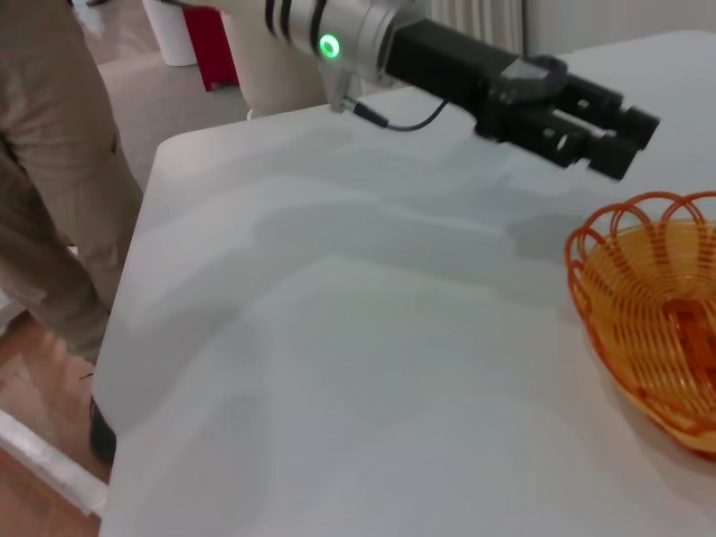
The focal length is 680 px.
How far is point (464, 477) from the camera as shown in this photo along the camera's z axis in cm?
29.6

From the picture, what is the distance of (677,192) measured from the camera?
45.9cm

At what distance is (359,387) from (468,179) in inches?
9.08

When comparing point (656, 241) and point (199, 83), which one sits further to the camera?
point (199, 83)

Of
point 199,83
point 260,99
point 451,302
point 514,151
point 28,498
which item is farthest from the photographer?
point 199,83

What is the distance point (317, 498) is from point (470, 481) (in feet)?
0.221

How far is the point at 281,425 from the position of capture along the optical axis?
33.9 centimetres

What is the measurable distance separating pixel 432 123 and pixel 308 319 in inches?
11.36

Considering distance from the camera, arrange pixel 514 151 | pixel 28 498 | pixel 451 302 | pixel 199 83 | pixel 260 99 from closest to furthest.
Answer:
pixel 451 302, pixel 514 151, pixel 28 498, pixel 260 99, pixel 199 83

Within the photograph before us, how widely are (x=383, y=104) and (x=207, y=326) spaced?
0.354 metres

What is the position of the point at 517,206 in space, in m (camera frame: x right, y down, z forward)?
(0.107, -0.045, 0.478)

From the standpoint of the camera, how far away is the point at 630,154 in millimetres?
350

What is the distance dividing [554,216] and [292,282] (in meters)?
0.182

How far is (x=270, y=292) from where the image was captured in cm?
43.9

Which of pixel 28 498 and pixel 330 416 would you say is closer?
pixel 330 416

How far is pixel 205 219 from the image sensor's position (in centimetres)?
53.8

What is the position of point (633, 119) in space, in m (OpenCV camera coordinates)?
(0.143, -0.080, 0.364)

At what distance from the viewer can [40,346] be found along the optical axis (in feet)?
5.400

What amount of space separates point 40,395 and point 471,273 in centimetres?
135.1

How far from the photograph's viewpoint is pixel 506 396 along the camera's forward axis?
33.1 centimetres

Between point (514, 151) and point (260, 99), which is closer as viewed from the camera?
point (514, 151)

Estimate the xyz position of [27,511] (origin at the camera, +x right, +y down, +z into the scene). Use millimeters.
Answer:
(-604, 433, 1223)

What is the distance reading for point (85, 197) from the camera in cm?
113.7
